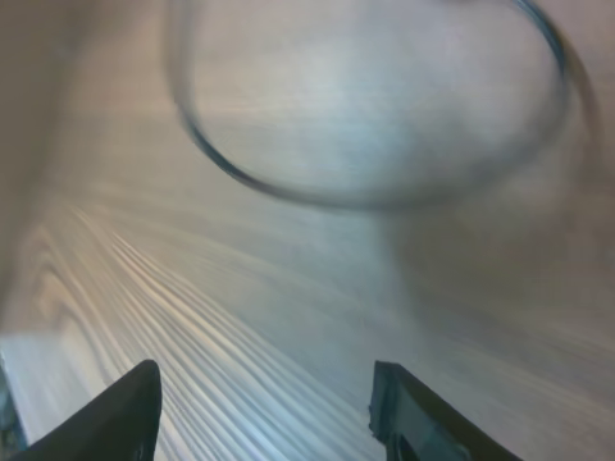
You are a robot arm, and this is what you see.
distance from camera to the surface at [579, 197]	143 mm
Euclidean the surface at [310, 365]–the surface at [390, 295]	56 mm
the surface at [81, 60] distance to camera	598 mm
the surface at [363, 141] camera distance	208 mm
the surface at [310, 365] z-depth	206 mm
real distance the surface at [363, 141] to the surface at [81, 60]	579 mm
